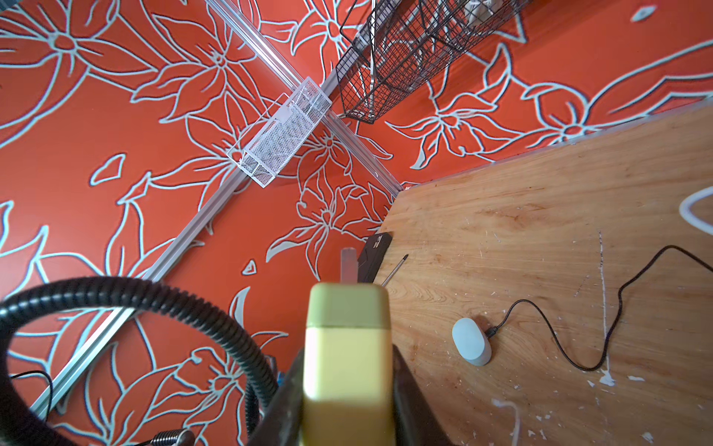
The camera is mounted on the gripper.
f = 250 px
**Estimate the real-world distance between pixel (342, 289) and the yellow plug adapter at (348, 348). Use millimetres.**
16

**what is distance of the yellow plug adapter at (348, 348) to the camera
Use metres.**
0.074

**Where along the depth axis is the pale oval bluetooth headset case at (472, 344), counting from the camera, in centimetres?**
34.4

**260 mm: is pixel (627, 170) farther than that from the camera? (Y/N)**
Y

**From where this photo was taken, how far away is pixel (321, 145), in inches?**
31.8

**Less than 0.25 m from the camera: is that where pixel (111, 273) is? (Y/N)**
N

